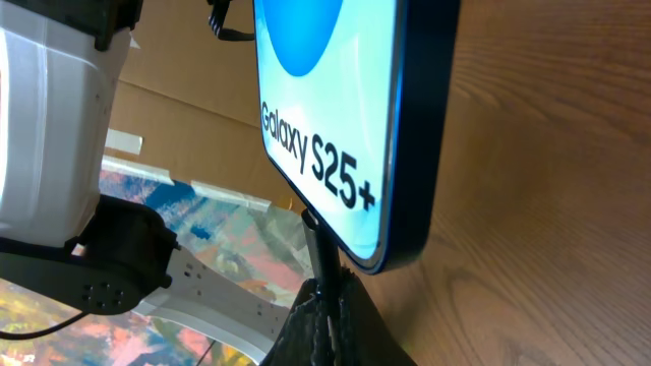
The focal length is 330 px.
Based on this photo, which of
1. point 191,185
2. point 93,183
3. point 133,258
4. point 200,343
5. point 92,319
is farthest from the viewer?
point 200,343

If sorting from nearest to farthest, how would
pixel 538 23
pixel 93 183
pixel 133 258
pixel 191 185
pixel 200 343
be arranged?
pixel 93 183
pixel 133 258
pixel 538 23
pixel 191 185
pixel 200 343

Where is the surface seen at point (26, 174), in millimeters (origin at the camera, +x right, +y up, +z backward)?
(-201, 5, -223)

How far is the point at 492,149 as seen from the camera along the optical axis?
0.414m

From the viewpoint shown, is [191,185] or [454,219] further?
[191,185]

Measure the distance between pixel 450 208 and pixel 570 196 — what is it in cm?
15.6

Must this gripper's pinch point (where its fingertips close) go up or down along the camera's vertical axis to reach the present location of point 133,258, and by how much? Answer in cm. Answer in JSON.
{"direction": "down", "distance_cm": 3.6}

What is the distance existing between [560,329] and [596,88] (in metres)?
0.231

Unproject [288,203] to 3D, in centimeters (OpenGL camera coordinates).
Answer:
(-10.4, -6.8, -101.1)

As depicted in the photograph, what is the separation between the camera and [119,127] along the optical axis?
83.9 centimetres

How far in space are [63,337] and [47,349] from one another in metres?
0.060

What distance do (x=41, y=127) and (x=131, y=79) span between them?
2.331ft

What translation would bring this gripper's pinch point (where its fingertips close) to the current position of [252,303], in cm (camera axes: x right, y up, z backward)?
(-8.6, -11.6, -31.2)

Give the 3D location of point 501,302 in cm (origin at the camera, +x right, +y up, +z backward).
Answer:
(19.0, -12.8, -34.6)

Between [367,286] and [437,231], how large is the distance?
0.621 ft

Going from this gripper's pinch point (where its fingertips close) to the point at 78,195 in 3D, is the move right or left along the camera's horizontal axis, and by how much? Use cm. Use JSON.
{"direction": "left", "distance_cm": 18.7}

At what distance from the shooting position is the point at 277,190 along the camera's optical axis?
0.988 metres

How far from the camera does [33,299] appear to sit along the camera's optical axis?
0.892 meters

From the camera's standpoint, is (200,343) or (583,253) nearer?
(583,253)

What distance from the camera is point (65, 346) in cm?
101.8

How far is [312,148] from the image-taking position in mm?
70

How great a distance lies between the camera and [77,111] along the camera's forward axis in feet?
0.699

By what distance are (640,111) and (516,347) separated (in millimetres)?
241

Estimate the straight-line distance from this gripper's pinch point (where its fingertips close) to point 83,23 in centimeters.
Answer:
20.5

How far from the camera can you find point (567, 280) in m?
0.295

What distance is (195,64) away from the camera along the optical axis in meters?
0.838

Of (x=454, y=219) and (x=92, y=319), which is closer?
(x=454, y=219)
